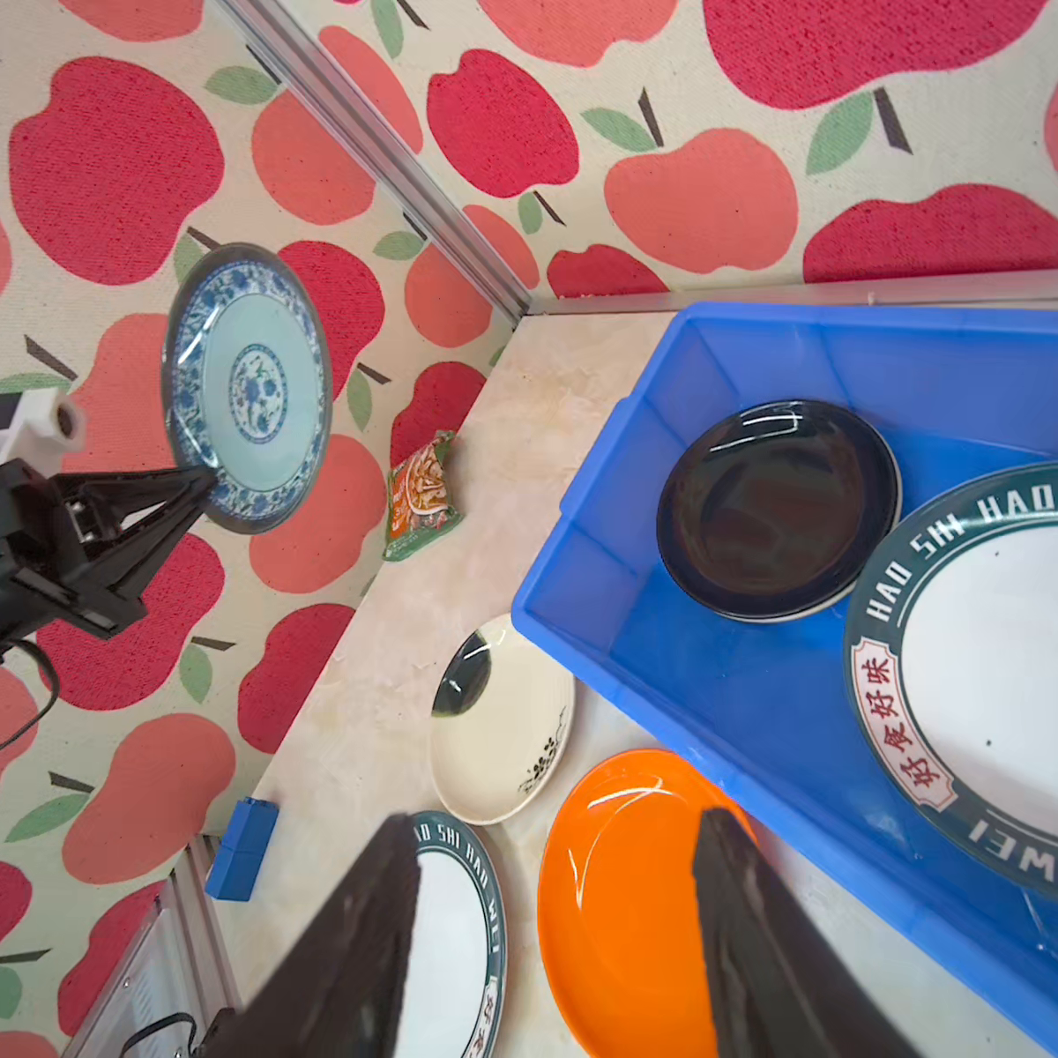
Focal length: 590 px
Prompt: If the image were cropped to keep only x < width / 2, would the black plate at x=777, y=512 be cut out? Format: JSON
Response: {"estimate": "yes"}

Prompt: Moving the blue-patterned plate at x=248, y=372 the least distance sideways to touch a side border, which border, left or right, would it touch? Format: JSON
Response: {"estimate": "left"}

